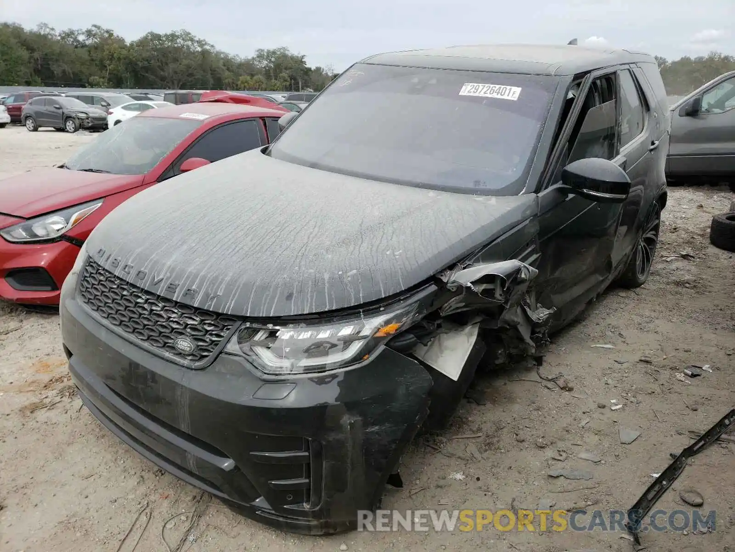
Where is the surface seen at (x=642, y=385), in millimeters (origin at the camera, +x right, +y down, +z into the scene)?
(1620, 642, 3465)

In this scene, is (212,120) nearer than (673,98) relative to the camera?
Yes

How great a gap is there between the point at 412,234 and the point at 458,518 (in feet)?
3.84

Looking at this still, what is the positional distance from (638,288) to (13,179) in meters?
5.28

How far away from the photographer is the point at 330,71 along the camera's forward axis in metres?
78.5

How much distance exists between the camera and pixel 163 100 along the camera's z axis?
26.6 meters

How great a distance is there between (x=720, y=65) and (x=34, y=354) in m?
23.3

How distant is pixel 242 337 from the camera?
2.00 meters

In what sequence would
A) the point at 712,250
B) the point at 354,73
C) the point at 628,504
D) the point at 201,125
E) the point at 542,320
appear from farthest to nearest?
the point at 712,250 > the point at 201,125 > the point at 354,73 > the point at 542,320 > the point at 628,504

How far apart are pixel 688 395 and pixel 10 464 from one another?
3528 millimetres

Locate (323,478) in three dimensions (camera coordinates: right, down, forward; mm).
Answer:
(-151, 688, 2002)

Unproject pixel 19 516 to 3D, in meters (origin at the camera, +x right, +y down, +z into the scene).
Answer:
(-1.39, 0.96, 2.36)

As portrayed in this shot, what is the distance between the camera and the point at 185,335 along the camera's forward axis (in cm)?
207

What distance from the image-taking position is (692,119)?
315 inches

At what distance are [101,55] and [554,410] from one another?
267ft

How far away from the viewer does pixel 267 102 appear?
12.4 metres

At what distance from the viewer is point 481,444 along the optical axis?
9.32 ft

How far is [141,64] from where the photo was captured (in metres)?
72.3

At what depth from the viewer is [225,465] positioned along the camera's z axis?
203 centimetres

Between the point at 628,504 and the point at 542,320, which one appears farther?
the point at 542,320

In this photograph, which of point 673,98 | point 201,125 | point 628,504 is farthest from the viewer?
point 673,98

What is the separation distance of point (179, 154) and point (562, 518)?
3.91 m

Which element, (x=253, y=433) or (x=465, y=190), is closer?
(x=253, y=433)
